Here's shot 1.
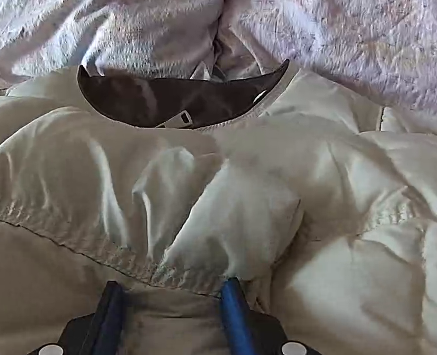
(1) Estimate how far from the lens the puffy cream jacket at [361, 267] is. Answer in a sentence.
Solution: From the lens, the puffy cream jacket at [361, 267] is about 0.107 m away.
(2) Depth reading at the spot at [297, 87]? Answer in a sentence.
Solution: The distance from the camera to the spot at [297, 87] is 0.250 m.
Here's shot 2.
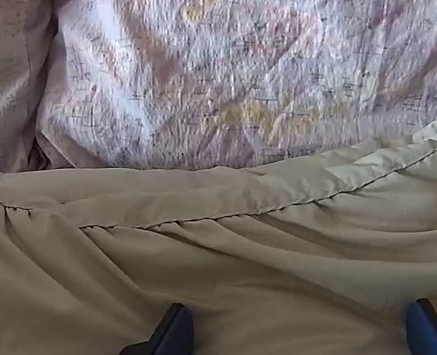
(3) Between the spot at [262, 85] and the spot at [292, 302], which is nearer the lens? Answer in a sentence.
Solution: Of the two, the spot at [292, 302] and the spot at [262, 85], the one nearest the camera is the spot at [292, 302].
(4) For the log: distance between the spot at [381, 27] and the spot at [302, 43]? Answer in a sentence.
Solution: In the real scene, the spot at [381, 27] and the spot at [302, 43] are separated by 0.043 m, point to point.
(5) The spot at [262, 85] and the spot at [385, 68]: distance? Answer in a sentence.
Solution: The straight-line distance between the spot at [262, 85] and the spot at [385, 68] is 0.068 m.
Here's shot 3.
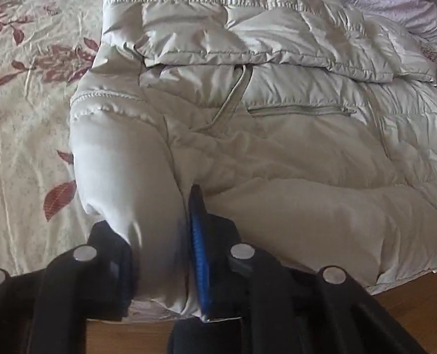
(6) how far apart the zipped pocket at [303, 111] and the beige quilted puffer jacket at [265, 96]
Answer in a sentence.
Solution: Going straight from the zipped pocket at [303, 111] to the beige quilted puffer jacket at [265, 96] covers 0.041 m.
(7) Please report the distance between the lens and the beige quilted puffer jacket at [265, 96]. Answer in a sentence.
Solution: As far as I can tell, the beige quilted puffer jacket at [265, 96] is 0.273 m from the camera.
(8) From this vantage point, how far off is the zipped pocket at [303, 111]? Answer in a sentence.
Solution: From the viewpoint of this photo, the zipped pocket at [303, 111] is 0.277 m away.
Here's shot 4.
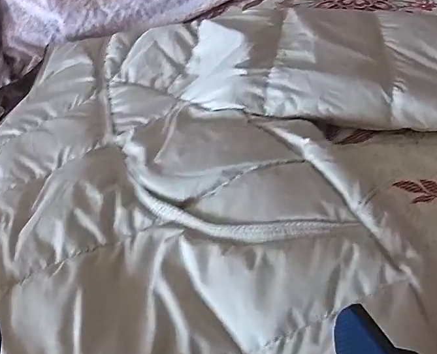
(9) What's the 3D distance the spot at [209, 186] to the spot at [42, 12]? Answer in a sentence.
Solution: Between the spot at [209, 186] and the spot at [42, 12], the distance is 0.393 m.
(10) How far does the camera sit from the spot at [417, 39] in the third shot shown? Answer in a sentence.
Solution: The estimated depth of the spot at [417, 39] in the third shot shown from the camera is 0.618 m.
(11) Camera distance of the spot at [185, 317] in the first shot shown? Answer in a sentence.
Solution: The spot at [185, 317] in the first shot shown is at a depth of 0.110 m.
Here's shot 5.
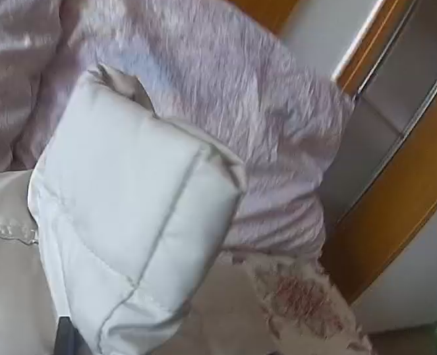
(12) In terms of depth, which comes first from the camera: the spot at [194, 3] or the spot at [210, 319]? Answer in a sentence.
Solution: From the camera's viewpoint, the closer of the spot at [194, 3] and the spot at [210, 319] is the spot at [210, 319].
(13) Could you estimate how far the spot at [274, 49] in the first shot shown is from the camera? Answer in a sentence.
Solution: The depth of the spot at [274, 49] in the first shot shown is 0.295 m.
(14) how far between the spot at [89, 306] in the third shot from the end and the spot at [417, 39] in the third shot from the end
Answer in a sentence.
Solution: The vector from the spot at [89, 306] in the third shot from the end to the spot at [417, 39] in the third shot from the end has a length of 0.878 m.
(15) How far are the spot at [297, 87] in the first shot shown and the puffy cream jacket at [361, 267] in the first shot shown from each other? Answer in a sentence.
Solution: The Euclidean distance from the spot at [297, 87] in the first shot shown to the puffy cream jacket at [361, 267] in the first shot shown measures 0.176 m.
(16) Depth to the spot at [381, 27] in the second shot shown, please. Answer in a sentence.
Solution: The spot at [381, 27] in the second shot shown lies at roughly 0.165 m from the camera.
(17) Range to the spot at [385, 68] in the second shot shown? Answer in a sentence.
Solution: The spot at [385, 68] in the second shot shown lies at roughly 0.175 m from the camera.
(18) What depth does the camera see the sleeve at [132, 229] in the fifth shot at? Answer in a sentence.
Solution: The distance from the camera to the sleeve at [132, 229] in the fifth shot comes out to 0.088 m.
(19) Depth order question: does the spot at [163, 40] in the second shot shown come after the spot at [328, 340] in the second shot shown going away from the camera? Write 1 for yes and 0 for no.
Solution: 1
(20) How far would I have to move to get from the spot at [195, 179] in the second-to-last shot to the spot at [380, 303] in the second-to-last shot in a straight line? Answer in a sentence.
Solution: The actual distance between the spot at [195, 179] in the second-to-last shot and the spot at [380, 303] in the second-to-last shot is close to 0.136 m.
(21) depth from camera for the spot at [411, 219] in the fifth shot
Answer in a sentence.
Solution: The distance from the camera to the spot at [411, 219] in the fifth shot comes out to 1.587 m.
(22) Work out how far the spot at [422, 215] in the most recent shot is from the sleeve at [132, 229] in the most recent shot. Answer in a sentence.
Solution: The distance separating the spot at [422, 215] in the most recent shot and the sleeve at [132, 229] in the most recent shot is roughly 1.720 m.
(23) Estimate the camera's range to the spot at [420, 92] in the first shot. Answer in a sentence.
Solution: The spot at [420, 92] in the first shot has a depth from the camera of 0.261 m.
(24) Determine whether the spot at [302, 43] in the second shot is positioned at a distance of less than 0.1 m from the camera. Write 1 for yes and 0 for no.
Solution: 0
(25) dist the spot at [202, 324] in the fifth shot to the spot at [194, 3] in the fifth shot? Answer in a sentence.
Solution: Measured point to point, the spot at [202, 324] in the fifth shot and the spot at [194, 3] in the fifth shot are 0.383 m apart.
